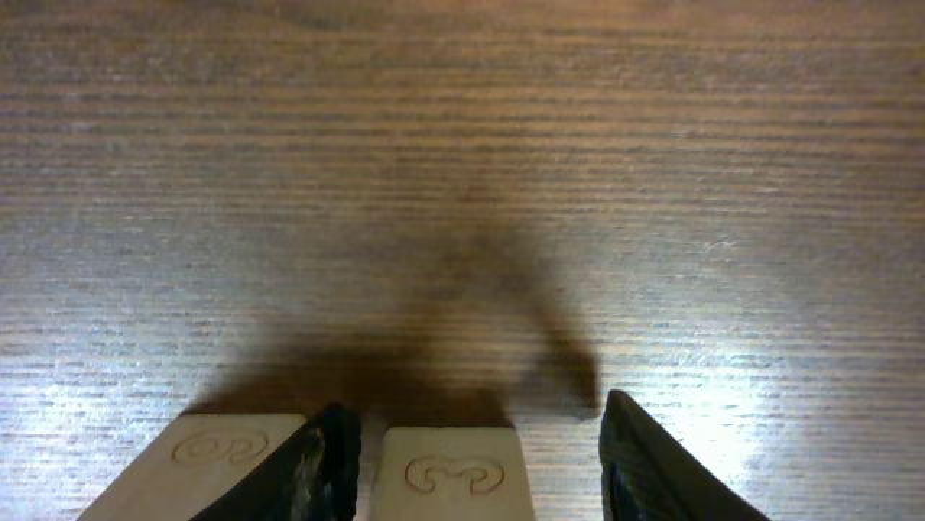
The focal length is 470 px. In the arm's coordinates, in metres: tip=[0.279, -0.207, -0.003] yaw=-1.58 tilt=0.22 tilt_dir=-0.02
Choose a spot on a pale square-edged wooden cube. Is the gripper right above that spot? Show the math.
Pale square-edged wooden cube: pixel (450, 475)
Where the gripper would land: (458, 427)
Gap right in the picture ≈ -0.001 m
Gap up in the picture ≈ -0.002 m
Picture right, in the arm's axes = (cos(yaw), sin(yaw)) = (cos(-1.58), sin(-1.58)) = (-0.009, -1.000)
Picture up, in the arm's axes = (-sin(yaw), cos(yaw)) = (1.000, -0.009)
Move = gap right × picture right + gap up × picture up = -0.001 × (-0.009, -1.000) + (-0.002) × (1.000, -0.009) = (-0.002, 0.001) m
Target = tip + move = (0.279, -0.207) + (-0.002, 0.001) = (0.277, -0.206) m
Distance to move = √((-0.002)² + 0.001²) = 0.002 m
Lined up (within 0.02 m)? 0.002 < 0.02, so yes
